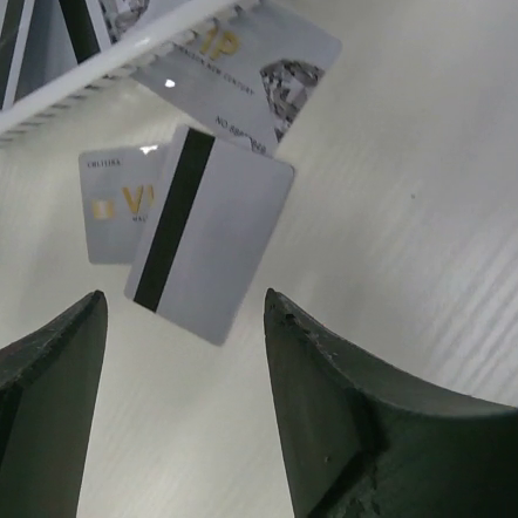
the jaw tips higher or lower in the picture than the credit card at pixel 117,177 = Lower.
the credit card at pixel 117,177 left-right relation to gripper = Left.
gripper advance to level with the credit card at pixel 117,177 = 8 centimetres.
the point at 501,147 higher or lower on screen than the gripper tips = Higher.
